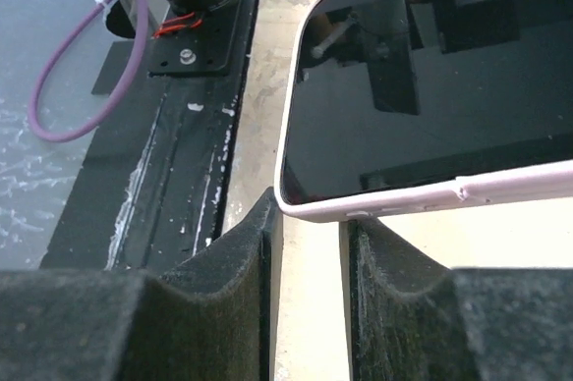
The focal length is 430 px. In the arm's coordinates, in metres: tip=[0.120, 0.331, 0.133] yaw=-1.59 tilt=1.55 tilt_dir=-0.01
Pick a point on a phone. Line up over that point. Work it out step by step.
Phone: pixel (506, 81)
Where the gripper would land: (312, 195)
Error right in the picture ≈ 0.043 m
Error up in the picture ≈ -0.023 m (measured parallel to the ground, though from here the point appears above the landing spot)
Picture right, in the arm's axes = (cos(yaw), sin(yaw)) = (cos(-1.59), sin(-1.59)) = (-0.019, -1.000)
Picture up, in the arm's axes = (-sin(yaw), cos(yaw)) = (1.000, -0.019)
Move = error right × picture right + error up × picture up = 0.043 × (-0.019, -1.000) + (-0.023) × (1.000, -0.019) = (-0.024, -0.043) m
Goal = tip + move = (0.120, 0.331) + (-0.024, -0.043) = (0.096, 0.288) m
Distance to move = √((-0.024)² + (-0.043)²) = 0.049 m
Already lined up (within 0.02 m)? 0.049 ≥ 0.02, so no
